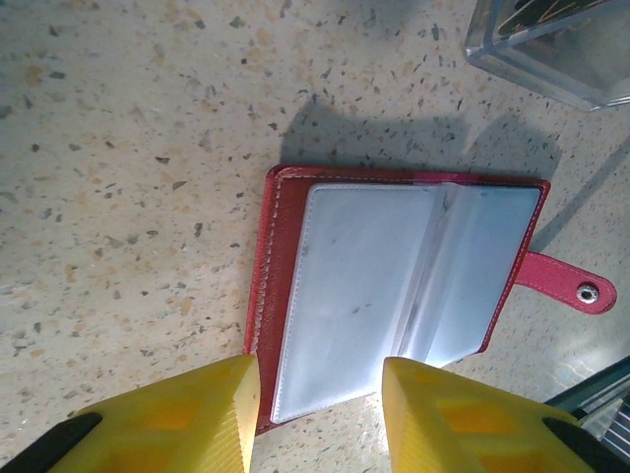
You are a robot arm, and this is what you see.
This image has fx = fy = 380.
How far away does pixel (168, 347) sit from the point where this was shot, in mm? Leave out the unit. 118
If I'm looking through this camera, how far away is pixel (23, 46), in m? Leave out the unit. 0.073
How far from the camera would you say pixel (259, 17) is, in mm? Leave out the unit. 93
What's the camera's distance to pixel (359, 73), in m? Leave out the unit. 0.114
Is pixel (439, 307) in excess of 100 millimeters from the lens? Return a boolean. True
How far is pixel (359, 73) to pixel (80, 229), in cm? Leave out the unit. 8.7
